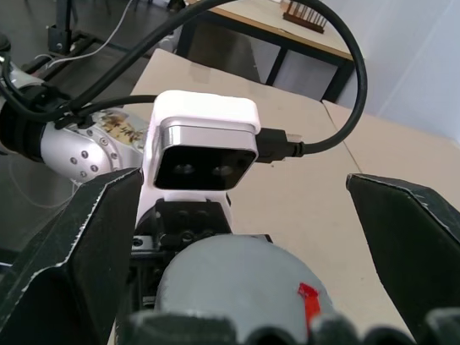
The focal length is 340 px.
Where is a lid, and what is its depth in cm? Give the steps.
Position in the image: (236, 285)
Edge pixels: (173, 260), (304, 311)
Span in the image = sqrt((304 - 173)^2 + (311 - 260)^2) = 141 px
True span ≈ 4.1 cm
Distance = focal length * true span / span in the image = 340 * 4.1 / 141 = 9.9 cm
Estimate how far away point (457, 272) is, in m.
0.062
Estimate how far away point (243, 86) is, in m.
0.709
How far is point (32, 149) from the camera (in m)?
0.248
